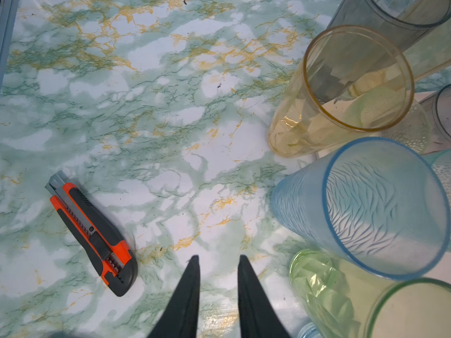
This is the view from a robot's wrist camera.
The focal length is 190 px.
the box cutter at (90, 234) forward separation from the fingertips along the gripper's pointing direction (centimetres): 11
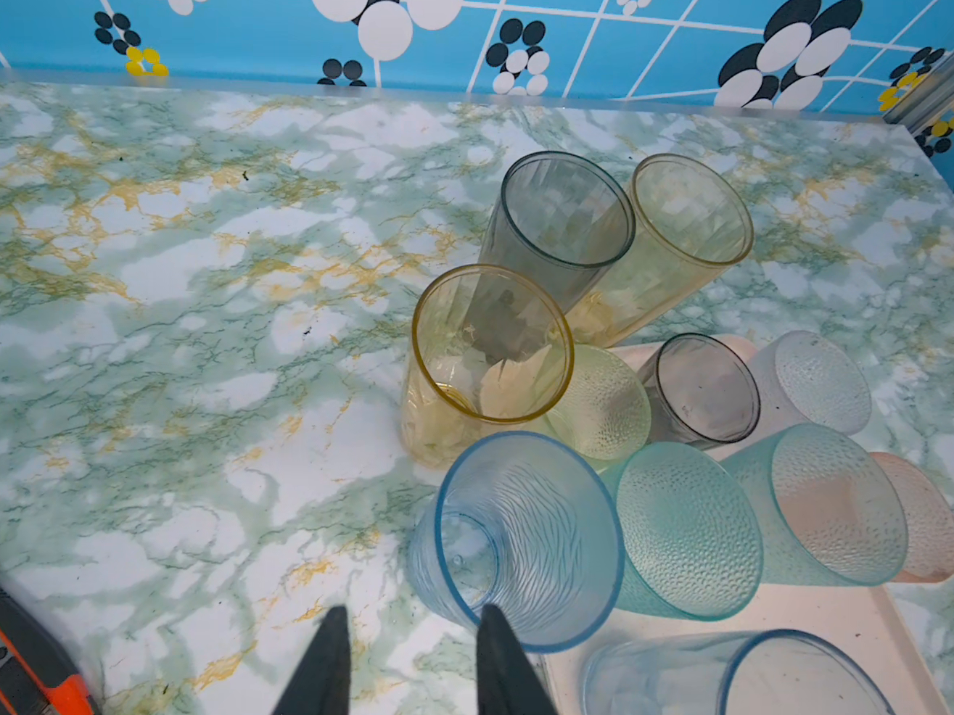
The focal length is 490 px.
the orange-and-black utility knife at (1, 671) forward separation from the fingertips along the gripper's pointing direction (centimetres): 10
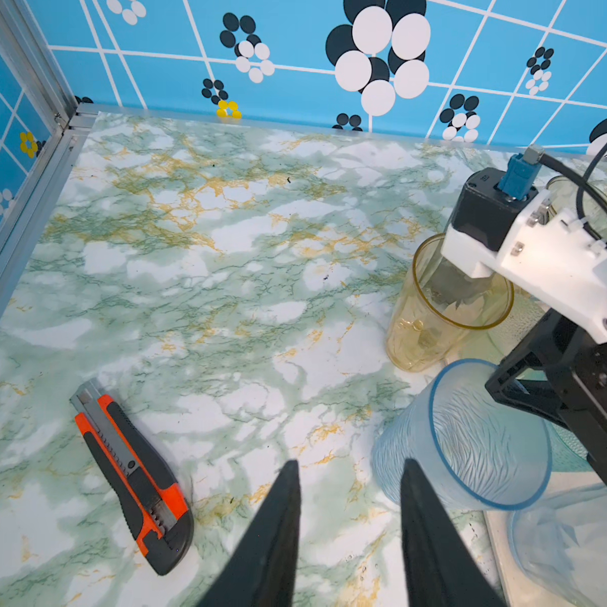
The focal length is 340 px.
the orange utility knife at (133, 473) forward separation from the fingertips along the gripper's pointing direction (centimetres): 12
